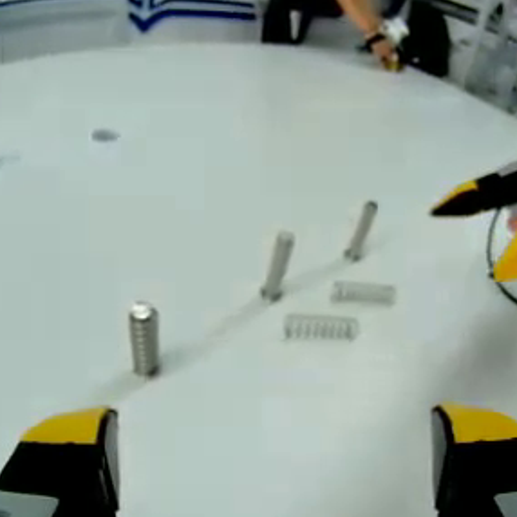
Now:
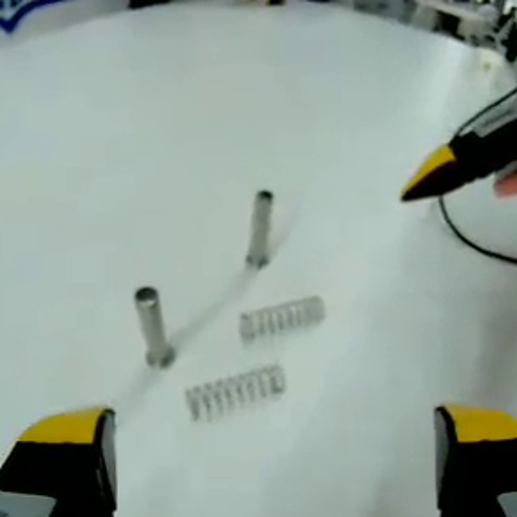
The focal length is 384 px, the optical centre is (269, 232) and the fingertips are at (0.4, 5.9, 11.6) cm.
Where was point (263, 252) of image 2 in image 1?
[358, 250]
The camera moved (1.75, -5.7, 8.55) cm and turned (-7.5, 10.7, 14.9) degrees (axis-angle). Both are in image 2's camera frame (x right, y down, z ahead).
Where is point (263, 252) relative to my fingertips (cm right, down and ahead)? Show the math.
In image 1: (358, 250)
Lens distortion: small
Without the rotation = (358, 250) rotated by (7.5, -10.7, -14.9) degrees = (281, 186)
Shift in y = 186 - 252 = -66 px
Pixels from centre = 186 - 232 = -46 px
Depth = (focal length * move down - pixels from centre * move ahead) / shift = (384 * (-5.7) - (-46) * 8.55) / (-66) = (-2188.8 - (-393.3)) / (-66) = -1795.5 / (-66) = 27.2 cm
Right of the camera = (x - centre x) * depth / focal length = (263 - 269) * 27.2 / 384 = -0.4 cm
Down from the camera = (y - centre y) * depth / focal length = (252 - 232) * 27.2 / 384 = 1.4 cm
Offset = (right, down, depth) - fingertips = (-0.4, 1.4, 27.2) - (0.4, 5.9, 11.6) = (-0.8, -4.5, 15.6) cm
Is that point where the fingertips would close? no
